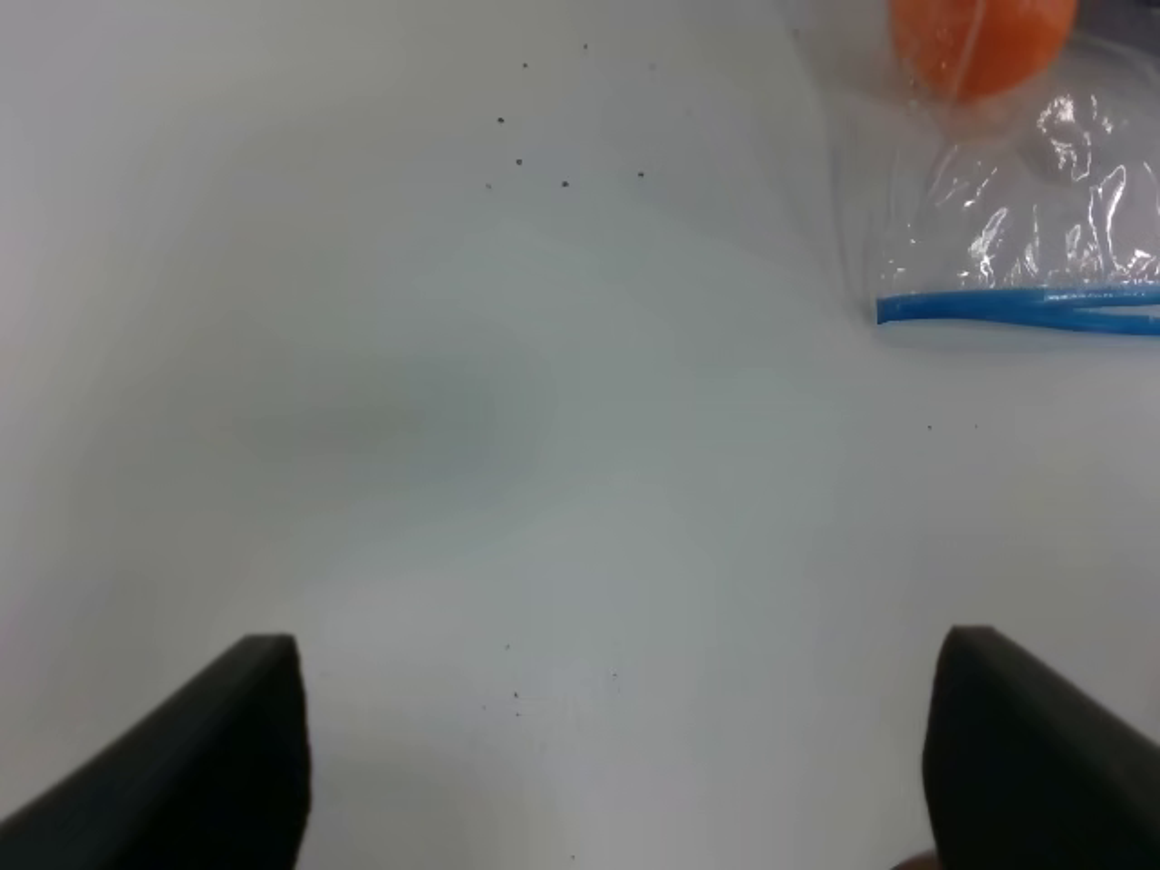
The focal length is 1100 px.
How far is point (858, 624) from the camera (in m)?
0.382
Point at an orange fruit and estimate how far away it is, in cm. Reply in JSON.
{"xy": [968, 49], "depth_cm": 53.5}
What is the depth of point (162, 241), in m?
0.481
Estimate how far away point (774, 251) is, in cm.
48.3
